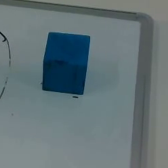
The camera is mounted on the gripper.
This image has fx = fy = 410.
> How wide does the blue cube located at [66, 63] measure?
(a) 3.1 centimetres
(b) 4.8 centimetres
(b) 4.8 centimetres
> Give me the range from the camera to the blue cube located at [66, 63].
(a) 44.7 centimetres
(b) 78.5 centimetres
(a) 44.7 centimetres
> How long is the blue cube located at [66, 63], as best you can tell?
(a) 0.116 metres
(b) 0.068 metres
(b) 0.068 metres
